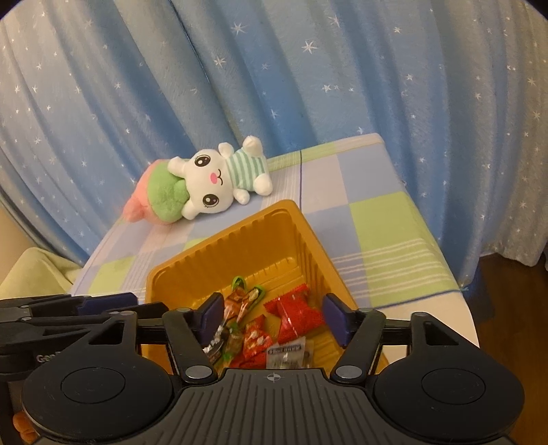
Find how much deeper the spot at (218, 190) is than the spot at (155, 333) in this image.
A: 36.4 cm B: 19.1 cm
A
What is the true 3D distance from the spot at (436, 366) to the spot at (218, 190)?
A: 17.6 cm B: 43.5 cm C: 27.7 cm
B
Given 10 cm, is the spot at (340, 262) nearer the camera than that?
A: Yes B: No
B
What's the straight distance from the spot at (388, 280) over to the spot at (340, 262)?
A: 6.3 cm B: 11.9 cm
A
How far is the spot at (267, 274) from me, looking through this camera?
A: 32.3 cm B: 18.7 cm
A
